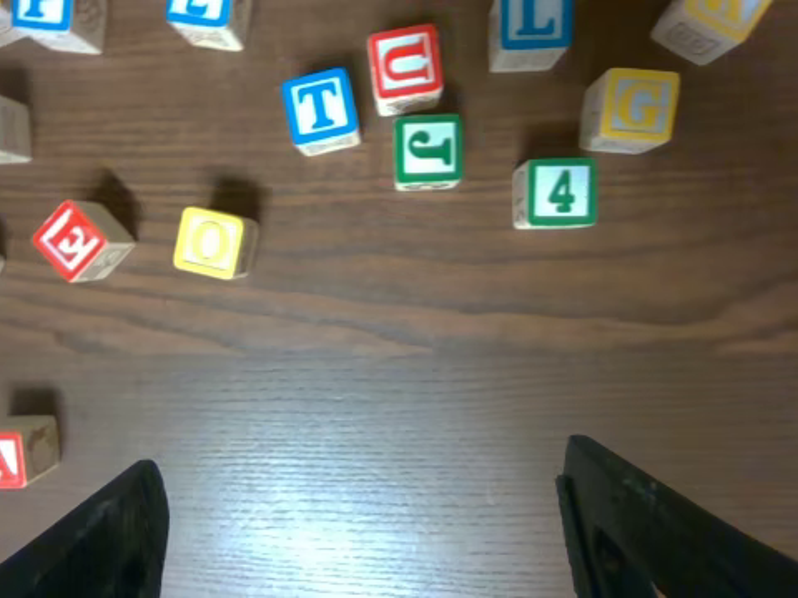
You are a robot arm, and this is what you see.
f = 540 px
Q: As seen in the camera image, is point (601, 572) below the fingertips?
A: Yep.
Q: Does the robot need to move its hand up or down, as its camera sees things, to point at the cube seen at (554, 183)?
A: To be aimed dead at the cube seen at (554, 183), I should move in my camera view up.
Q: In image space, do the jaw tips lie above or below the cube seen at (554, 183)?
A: The jaw tips appear below the cube seen at (554, 183) in the camera image.
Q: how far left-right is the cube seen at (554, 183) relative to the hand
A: The lateral move that lines the hand up with the cube seen at (554, 183) is 0.091 m to the right.
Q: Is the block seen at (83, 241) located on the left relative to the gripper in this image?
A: yep
